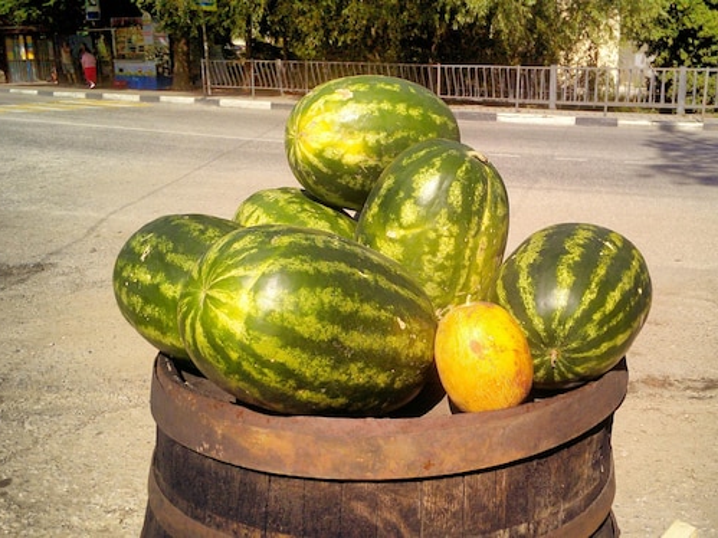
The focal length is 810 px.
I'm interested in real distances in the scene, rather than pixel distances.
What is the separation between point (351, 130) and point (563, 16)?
2109 centimetres

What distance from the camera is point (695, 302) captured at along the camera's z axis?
600 centimetres

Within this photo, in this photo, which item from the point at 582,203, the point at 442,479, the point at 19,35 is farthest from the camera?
the point at 19,35

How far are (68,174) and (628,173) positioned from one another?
7.60 meters

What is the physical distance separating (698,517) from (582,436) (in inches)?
76.6

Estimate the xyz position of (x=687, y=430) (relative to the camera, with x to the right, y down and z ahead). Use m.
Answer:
(1.71, 0.85, 4.20)

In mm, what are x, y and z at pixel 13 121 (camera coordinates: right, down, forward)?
(-7384, -3156, 17674)

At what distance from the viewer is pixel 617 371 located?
2.14m

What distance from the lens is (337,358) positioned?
1.86 meters

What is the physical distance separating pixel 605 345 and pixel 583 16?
21.4 m

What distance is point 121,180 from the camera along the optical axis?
10.7 meters

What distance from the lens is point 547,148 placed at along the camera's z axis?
43.8 ft

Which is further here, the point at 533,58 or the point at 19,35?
the point at 19,35

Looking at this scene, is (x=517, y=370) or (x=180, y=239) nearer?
(x=517, y=370)

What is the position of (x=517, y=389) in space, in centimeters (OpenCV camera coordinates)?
(38, 29, 194)

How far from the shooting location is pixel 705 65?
19.9 m

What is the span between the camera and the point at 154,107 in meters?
21.9

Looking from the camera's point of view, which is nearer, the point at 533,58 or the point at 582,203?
the point at 582,203

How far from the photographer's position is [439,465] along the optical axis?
1.73 m

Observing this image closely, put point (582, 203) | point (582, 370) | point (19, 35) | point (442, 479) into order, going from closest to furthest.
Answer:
point (442, 479)
point (582, 370)
point (582, 203)
point (19, 35)

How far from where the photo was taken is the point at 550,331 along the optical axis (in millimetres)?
2143

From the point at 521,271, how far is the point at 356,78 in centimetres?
105

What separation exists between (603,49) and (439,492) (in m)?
26.0
